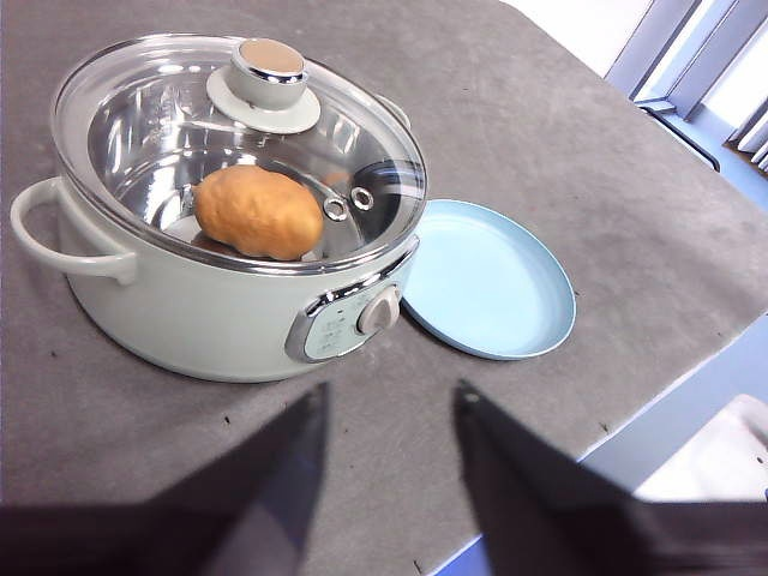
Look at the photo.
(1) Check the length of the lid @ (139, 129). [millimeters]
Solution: About 237 mm.
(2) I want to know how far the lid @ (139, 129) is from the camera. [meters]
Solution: About 0.379 m.
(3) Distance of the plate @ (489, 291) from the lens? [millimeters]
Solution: About 540 mm.
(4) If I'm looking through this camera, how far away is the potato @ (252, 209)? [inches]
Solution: About 14.6 in.
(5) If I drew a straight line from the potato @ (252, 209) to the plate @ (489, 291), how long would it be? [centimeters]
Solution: About 26.1 cm.
